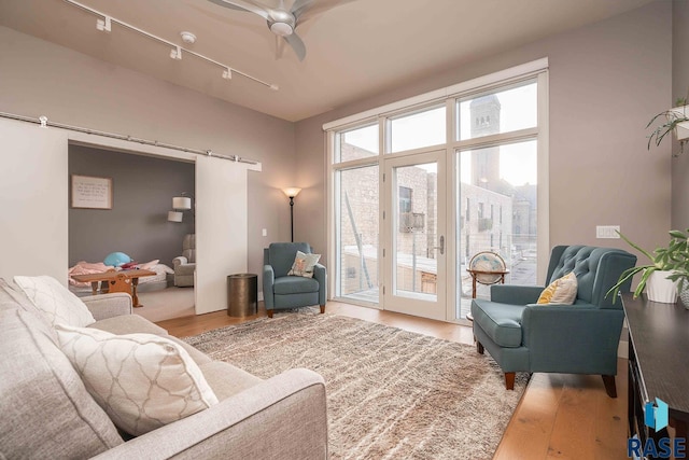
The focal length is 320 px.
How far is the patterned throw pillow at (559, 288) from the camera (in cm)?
220.9
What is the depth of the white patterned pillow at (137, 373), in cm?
77.7
